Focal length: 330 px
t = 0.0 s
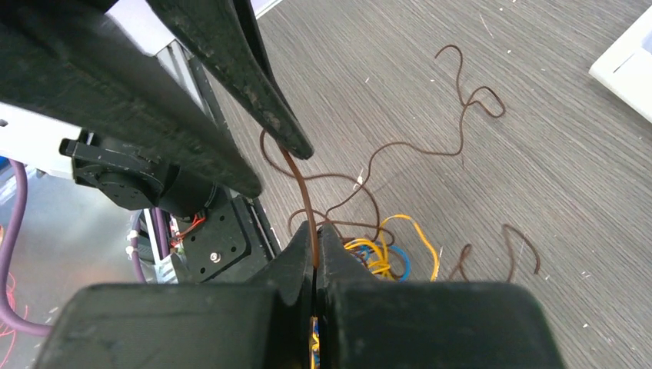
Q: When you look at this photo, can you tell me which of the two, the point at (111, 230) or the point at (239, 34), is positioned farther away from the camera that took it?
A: The point at (111, 230).
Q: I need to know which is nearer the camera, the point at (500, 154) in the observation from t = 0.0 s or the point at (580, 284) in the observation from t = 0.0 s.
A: The point at (580, 284) in the observation from t = 0.0 s.
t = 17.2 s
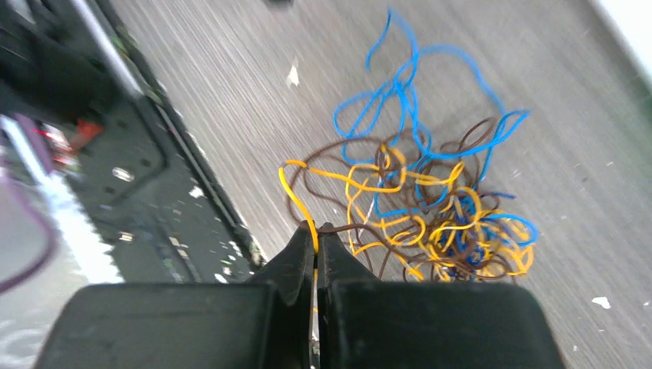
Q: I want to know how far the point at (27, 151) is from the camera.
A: 0.301 metres.
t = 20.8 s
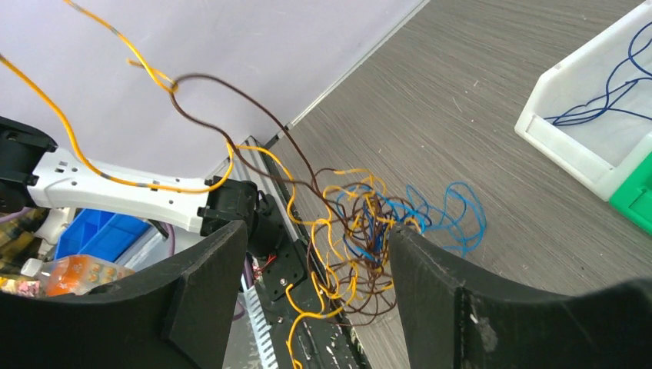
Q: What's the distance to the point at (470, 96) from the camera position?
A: 0.471 metres.
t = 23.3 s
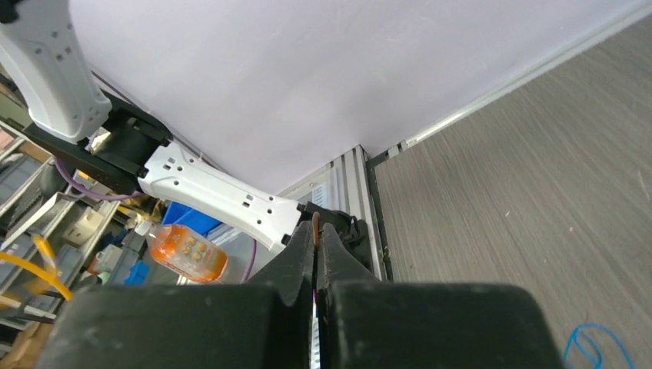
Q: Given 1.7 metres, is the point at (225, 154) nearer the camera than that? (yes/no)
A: Yes.
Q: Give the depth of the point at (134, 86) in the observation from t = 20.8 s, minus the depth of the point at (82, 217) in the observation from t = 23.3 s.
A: -2.834 metres.
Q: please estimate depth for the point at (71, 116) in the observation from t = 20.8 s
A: 0.613 metres.
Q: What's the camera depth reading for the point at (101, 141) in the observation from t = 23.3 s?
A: 0.396 metres.
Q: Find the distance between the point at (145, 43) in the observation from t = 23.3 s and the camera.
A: 0.577 metres.
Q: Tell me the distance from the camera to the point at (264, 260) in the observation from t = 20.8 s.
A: 0.532 metres.
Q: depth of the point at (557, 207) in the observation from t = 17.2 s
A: 0.238 metres.
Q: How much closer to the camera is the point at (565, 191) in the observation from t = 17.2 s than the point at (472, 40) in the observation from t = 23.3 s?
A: 0.339 metres.
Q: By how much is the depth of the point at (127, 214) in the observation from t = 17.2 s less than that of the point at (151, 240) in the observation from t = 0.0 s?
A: 0.112 metres.
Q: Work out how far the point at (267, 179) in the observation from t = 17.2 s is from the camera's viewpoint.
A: 0.270 metres.
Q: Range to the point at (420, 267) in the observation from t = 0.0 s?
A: 0.271 metres.
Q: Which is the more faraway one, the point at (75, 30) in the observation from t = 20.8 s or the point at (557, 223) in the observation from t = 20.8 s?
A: The point at (75, 30) in the observation from t = 20.8 s.
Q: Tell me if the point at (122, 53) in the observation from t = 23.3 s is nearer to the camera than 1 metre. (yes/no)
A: Yes.
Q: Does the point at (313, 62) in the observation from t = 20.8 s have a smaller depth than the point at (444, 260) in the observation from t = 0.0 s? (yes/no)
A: No.
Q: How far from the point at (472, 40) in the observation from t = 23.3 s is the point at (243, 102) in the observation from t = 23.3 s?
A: 0.435 metres.
